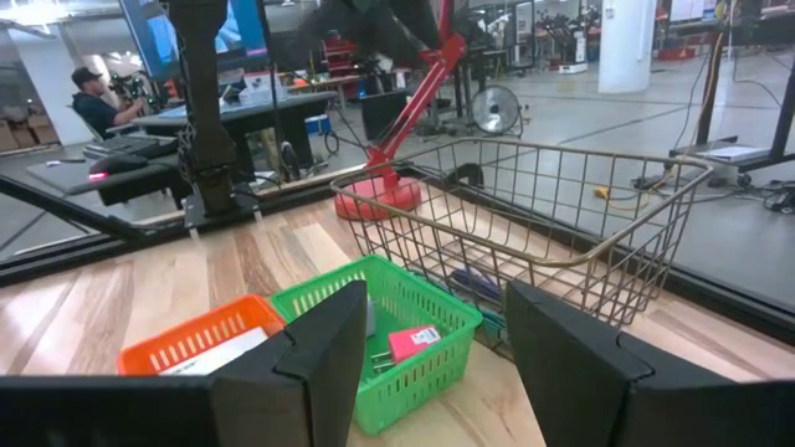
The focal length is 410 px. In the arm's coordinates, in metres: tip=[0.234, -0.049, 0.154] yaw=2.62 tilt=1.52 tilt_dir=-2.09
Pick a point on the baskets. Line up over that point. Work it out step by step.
Baskets: pixel (434, 309)
Going straight down, the gripper lands: below the picture
Gap right in the picture: about 0.005 m
Gap up in the picture: about 0.192 m
Picture right, in the arm's axes = (cos(yaw), sin(yaw)) = (cos(2.62), sin(2.62)) = (-0.867, 0.498)
Picture up, in the arm's axes = (-sin(yaw), cos(yaw)) = (-0.498, -0.867)
Move = gap right * picture right + gap up * picture up = 0.005 * (-0.867, 0.498) + 0.192 * (-0.498, -0.867) = (-0.100, -0.164) m
New position = tip + move = (0.234, -0.049) + (-0.100, -0.164) = (0.134, -0.213) m
Distance to move = sqrt((-0.100)^2 + (-0.164)^2) = 0.192 m
Lined up already (within 0.02 m)? 0.192 >= 0.02, so no
